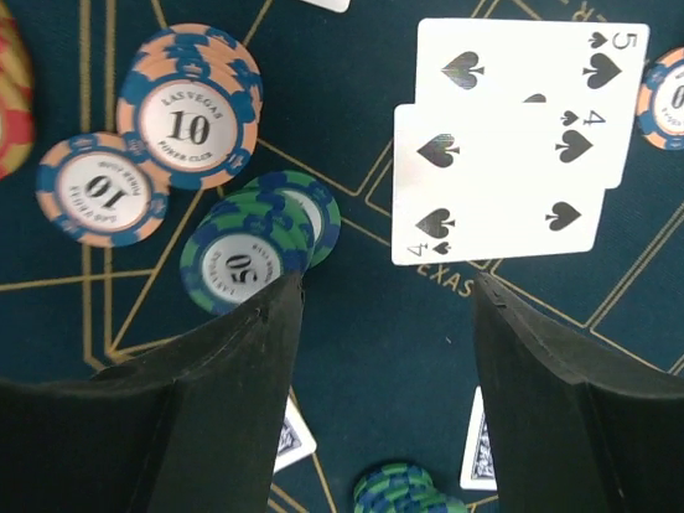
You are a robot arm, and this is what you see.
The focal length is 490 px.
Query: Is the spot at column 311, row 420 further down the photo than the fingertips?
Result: yes
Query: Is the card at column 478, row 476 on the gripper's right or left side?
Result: right
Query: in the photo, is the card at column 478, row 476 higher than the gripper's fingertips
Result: no
